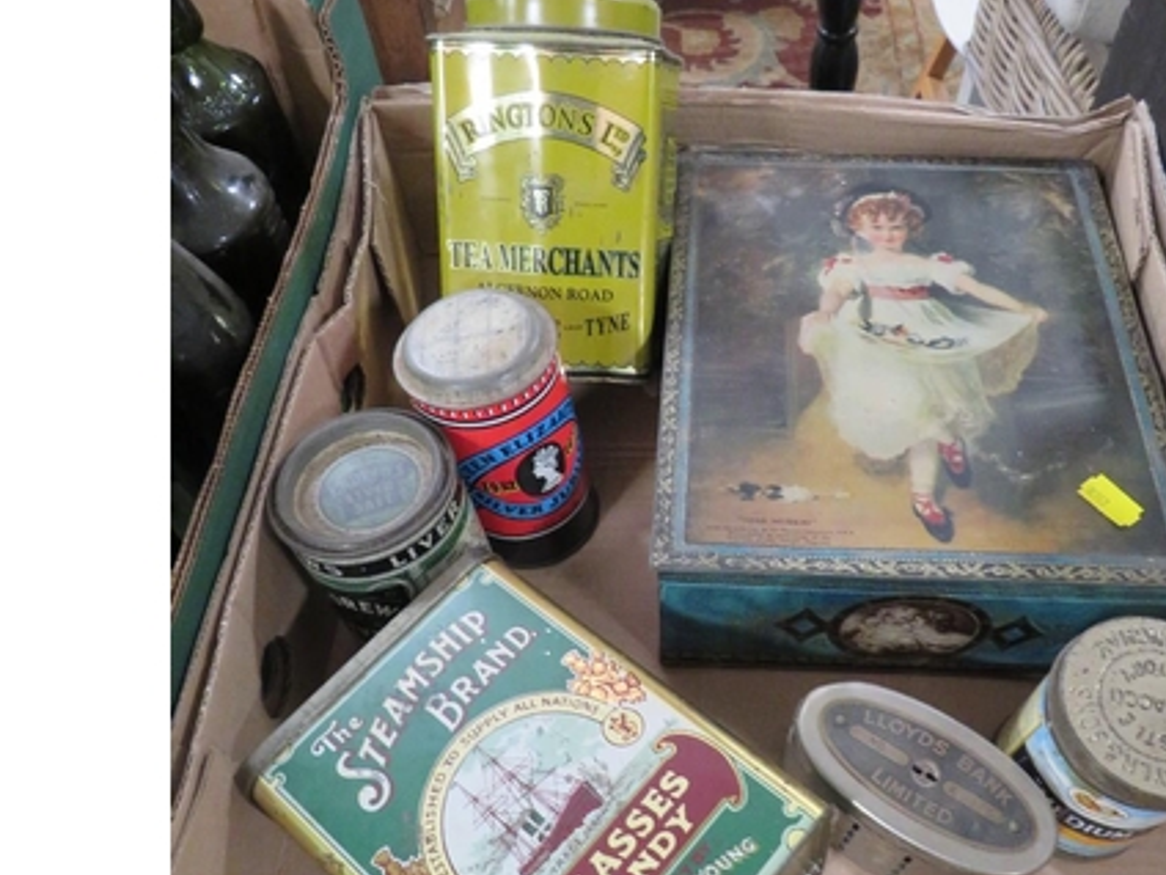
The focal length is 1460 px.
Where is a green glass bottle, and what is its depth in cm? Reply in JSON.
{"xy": [202, 364], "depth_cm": 62.4}
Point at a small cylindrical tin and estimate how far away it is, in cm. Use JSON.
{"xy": [504, 419], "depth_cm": 59.8}
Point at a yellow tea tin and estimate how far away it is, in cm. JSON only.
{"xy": [559, 160], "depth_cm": 65.8}
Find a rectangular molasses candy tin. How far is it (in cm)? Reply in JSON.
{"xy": [543, 832], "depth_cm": 53.2}
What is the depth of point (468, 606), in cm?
57.2
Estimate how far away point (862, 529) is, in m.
0.601
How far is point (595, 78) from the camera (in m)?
0.641
